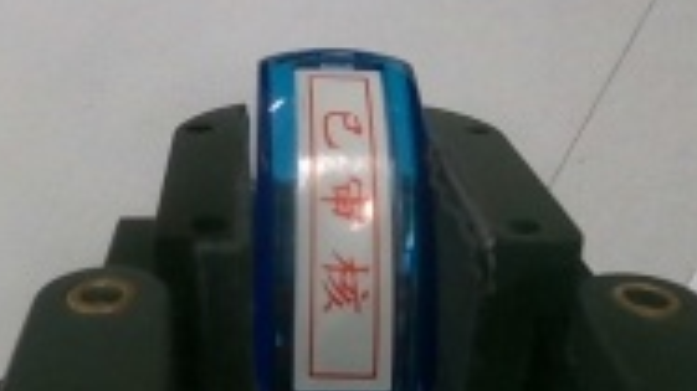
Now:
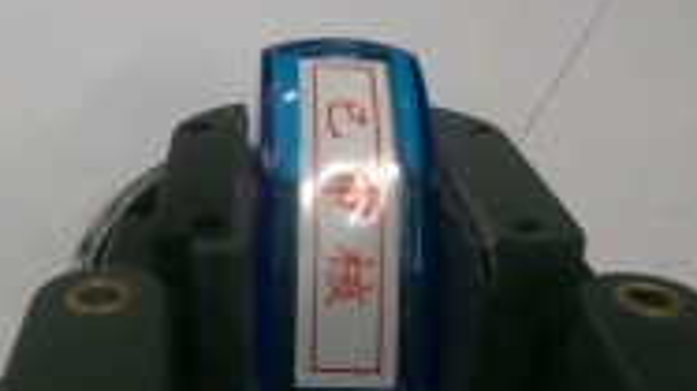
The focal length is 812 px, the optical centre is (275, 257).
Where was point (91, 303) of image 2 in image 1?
on the gripper
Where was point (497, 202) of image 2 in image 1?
on the gripper
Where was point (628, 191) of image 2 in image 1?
out of view
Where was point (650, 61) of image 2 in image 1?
out of view
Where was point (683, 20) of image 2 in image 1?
out of view
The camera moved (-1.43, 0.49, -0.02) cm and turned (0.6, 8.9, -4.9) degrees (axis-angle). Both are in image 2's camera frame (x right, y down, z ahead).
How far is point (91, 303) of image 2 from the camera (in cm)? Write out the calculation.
Same point in image 1: it moves with the camera, so can't triangulate
Estimated depth ~ 8.0 cm
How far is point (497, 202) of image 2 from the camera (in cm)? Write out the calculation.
Same point in image 1: it moves with the camera, so can't triangulate
Estimated depth ~ 9.0 cm
